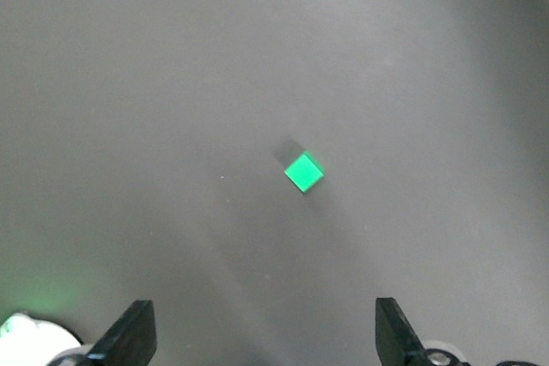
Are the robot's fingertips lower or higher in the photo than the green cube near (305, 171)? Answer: The robot's fingertips are lower in the photo.
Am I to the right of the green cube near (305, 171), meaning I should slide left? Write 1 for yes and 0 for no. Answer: 0
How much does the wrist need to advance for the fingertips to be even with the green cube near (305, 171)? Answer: About 12.7 in along the axis.
